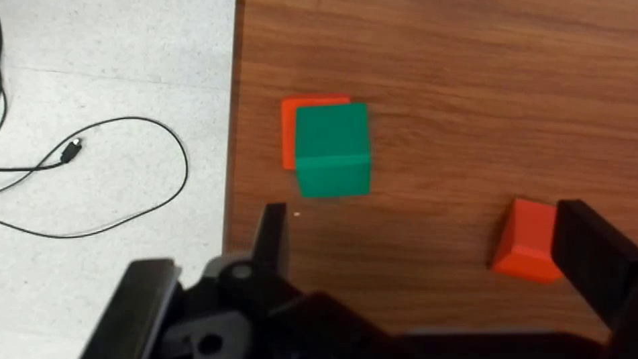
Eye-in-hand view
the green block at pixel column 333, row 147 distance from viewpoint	19.5 cm
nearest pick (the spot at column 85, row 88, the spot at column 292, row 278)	The spot at column 292, row 278
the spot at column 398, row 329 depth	25.8 cm
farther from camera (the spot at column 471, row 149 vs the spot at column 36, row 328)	The spot at column 36, row 328
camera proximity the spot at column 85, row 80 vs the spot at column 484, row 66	The spot at column 484, row 66
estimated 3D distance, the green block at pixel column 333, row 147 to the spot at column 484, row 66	8.4 cm
